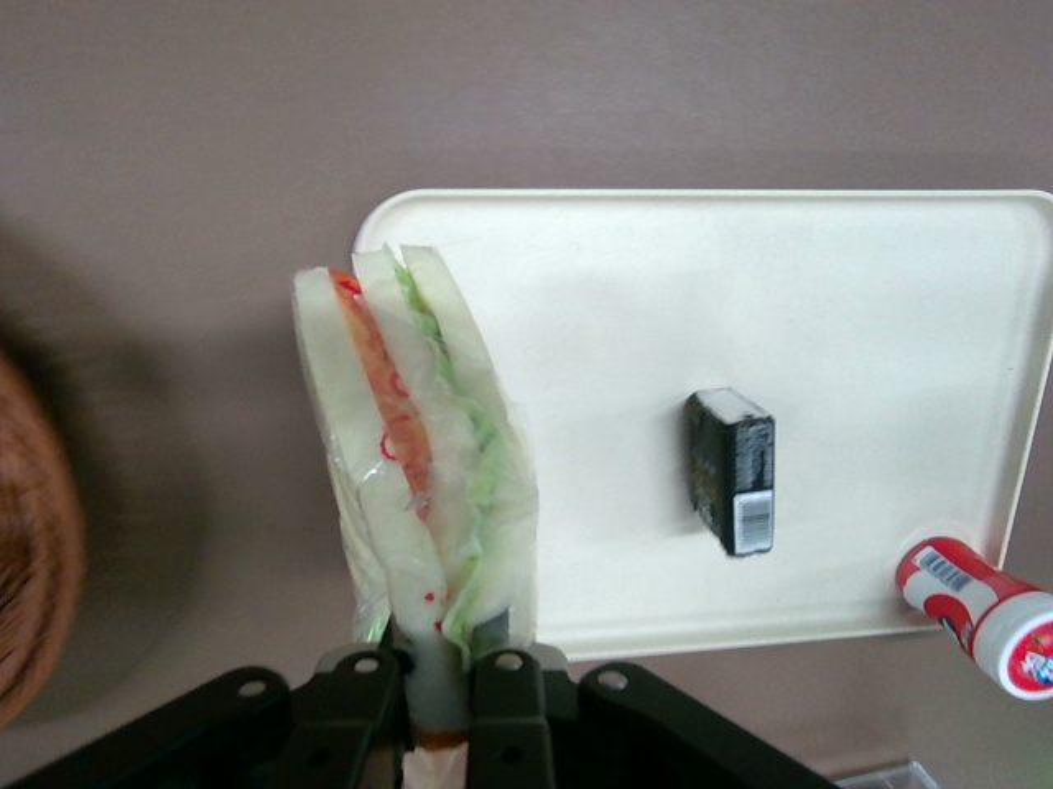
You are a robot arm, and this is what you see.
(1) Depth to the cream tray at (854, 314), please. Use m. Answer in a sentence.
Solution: From the lens, the cream tray at (854, 314) is about 0.348 metres away.
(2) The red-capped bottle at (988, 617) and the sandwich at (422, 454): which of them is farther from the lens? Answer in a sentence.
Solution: For the red-capped bottle at (988, 617) versus the sandwich at (422, 454), the deeper object is the red-capped bottle.
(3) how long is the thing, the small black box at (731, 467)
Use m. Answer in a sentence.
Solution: Measured end to end, the small black box at (731, 467) is approximately 0.086 metres.
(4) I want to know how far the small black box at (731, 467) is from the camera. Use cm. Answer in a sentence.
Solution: From where the picture was taken, the small black box at (731, 467) is about 31.2 centimetres away.
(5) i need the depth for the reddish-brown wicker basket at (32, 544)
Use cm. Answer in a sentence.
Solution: The reddish-brown wicker basket at (32, 544) lies at roughly 27.9 centimetres from the camera.
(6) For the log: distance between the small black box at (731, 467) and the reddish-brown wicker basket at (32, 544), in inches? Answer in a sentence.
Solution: The small black box at (731, 467) and the reddish-brown wicker basket at (32, 544) are 12.6 inches apart.
